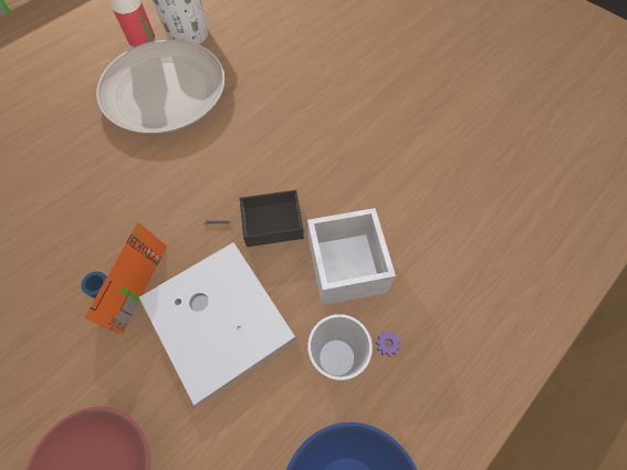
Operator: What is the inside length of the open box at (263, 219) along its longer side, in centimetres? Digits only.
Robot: 7.7
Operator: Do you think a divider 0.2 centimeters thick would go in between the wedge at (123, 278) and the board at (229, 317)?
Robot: yes
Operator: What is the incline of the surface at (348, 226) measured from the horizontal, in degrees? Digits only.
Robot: 90
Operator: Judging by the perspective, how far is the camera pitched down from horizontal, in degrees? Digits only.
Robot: 64
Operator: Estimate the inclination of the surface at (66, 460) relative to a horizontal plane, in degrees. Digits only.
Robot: 41
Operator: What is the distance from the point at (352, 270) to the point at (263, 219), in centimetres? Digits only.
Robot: 14.8
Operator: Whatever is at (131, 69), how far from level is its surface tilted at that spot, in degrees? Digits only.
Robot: 22
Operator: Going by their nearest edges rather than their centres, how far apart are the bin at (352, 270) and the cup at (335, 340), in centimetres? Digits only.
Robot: 3.6
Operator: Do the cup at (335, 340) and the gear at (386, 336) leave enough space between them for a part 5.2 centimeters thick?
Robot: no
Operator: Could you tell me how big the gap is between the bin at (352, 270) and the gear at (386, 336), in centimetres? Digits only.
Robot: 5.1
